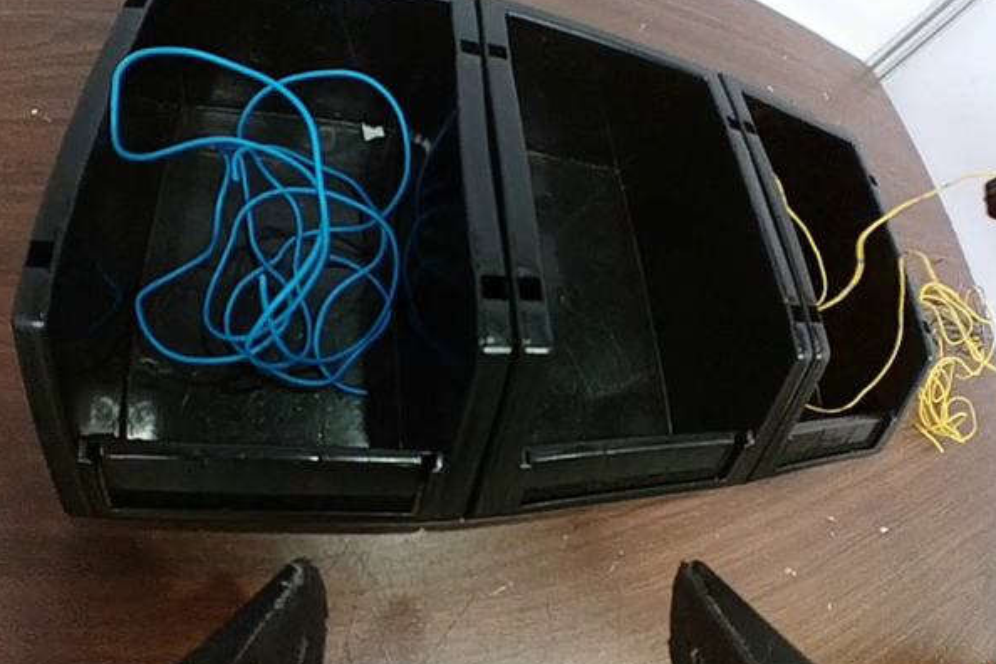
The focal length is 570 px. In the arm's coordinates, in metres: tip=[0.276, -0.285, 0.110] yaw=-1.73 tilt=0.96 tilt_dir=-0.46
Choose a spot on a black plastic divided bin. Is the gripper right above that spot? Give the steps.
Black plastic divided bin: at (140, 453)
Where the gripper would land: (384, 578)
Gap right in the image ≈ -0.077 m
Gap up in the image ≈ 0.025 m
Image right, in the arm's axes = (cos(yaw), sin(yaw)) = (cos(-1.73), sin(-1.73)) = (-0.159, -0.987)
Image up, in the arm's axes = (-sin(yaw), cos(yaw)) = (0.987, -0.159)
Move = gap right × image right + gap up × image up = -0.077 × (-0.159, -0.987) + 0.025 × (0.987, -0.159) = (0.037, 0.072) m
Target = tip + move = (0.276, -0.285) + (0.037, 0.072) = (0.313, -0.213) m
Length of the move = √(0.037² + 0.072²) = 0.081 m
Lined up (within 0.02 m)? 0.081 ≥ 0.02, so no
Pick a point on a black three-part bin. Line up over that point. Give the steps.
Black three-part bin: at (614, 334)
Where the gripper would land: (384, 578)
Gap right in the image ≈ 0.095 m
Gap up in the image ≈ 0.106 m
Image right, in the arm's axes = (cos(yaw), sin(yaw)) = (cos(-1.73), sin(-1.73)) = (-0.159, -0.987)
Image up, in the arm's axes = (-sin(yaw), cos(yaw)) = (0.987, -0.159)
Move = gap right × image right + gap up × image up = 0.095 × (-0.159, -0.987) + 0.106 × (0.987, -0.159) = (0.090, -0.111) m
Target = tip + move = (0.276, -0.285) + (0.090, -0.111) = (0.366, -0.396) m
Length of the move = √(0.090² + (-0.111)²) = 0.143 m
Already lined up (within 0.02 m)? 0.143 ≥ 0.02, so no
